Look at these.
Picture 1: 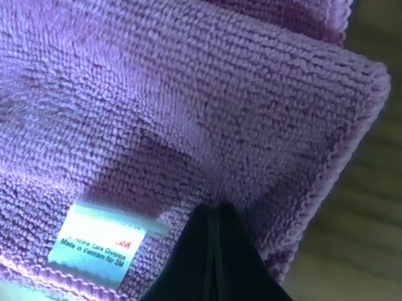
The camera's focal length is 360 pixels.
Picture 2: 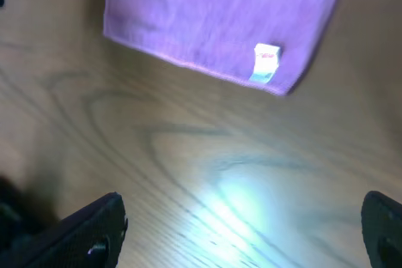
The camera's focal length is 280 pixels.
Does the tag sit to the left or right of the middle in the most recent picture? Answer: right
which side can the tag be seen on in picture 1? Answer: left
